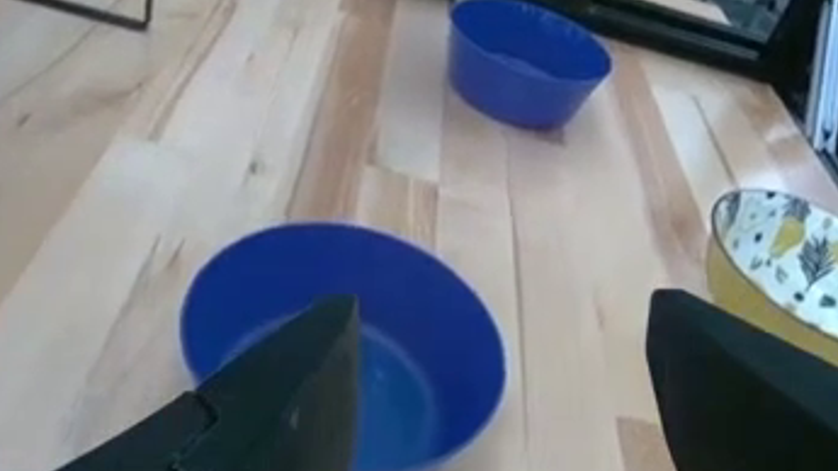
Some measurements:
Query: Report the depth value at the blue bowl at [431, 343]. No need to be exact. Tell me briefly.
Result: About 33 centimeters from the camera.
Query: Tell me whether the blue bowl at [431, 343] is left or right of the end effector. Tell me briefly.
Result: Left!
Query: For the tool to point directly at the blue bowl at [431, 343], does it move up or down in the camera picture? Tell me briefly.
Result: Down.
